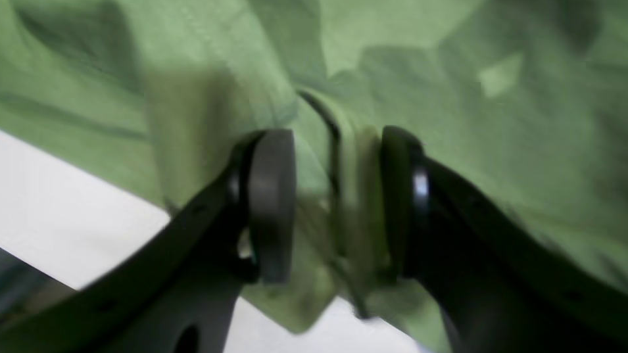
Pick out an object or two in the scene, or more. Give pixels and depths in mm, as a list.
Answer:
- T-shirt (504,67): 116 mm

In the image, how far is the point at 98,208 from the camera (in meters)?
0.215

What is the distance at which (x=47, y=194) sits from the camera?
224 mm

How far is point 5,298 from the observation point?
341 mm

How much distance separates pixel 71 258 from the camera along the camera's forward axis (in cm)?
24.4

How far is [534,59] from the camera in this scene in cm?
11.6

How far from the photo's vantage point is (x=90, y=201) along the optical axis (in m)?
0.215
